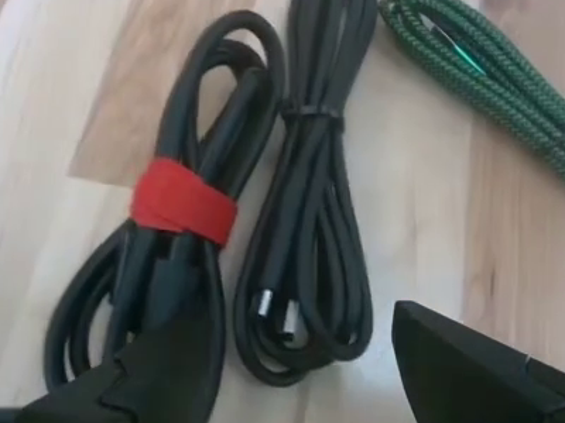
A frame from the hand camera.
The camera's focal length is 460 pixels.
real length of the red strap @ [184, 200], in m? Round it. approx. 0.03 m
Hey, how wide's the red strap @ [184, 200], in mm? approx. 17 mm
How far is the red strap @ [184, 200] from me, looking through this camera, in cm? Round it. approx. 12 cm
